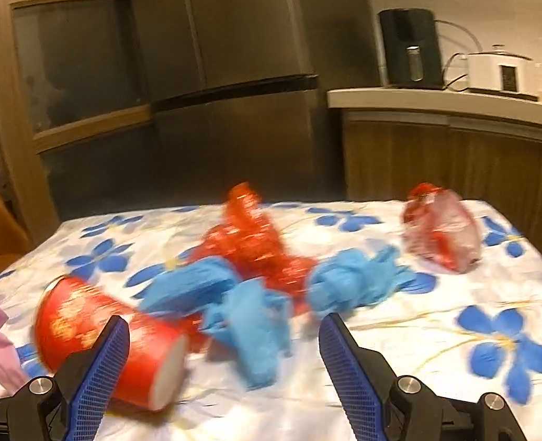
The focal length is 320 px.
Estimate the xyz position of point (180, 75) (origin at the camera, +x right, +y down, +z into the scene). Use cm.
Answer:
(-29.7, -50.6, 100.9)

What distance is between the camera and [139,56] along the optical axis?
1.104 m

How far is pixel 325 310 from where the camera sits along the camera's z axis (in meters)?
0.211

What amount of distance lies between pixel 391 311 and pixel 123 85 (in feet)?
4.375

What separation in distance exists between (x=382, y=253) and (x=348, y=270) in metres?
0.063

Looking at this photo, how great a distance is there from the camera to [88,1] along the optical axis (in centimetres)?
92.7

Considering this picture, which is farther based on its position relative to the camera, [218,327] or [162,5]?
[162,5]

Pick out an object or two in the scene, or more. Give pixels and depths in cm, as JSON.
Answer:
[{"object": "red paper cup", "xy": [147, 356], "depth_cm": 14.7}, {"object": "red foil wrapper", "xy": [251, 233], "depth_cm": 25.7}, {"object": "flowered tablecloth", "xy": [486, 369], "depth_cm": 16.2}]

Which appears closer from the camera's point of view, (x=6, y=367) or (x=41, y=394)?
(x=41, y=394)

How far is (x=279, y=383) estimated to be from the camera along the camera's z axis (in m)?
0.181

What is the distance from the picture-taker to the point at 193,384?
0.184 meters

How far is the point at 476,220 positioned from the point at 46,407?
19.28 inches

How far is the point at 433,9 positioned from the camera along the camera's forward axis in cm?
98.2

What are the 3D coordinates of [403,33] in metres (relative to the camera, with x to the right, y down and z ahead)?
(0.481, -0.645, 0.924)

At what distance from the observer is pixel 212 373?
193 mm

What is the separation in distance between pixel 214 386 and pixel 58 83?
1.218 metres

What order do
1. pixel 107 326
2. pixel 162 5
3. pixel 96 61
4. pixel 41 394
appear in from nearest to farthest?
pixel 41 394 < pixel 107 326 < pixel 162 5 < pixel 96 61

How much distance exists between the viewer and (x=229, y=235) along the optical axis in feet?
0.851
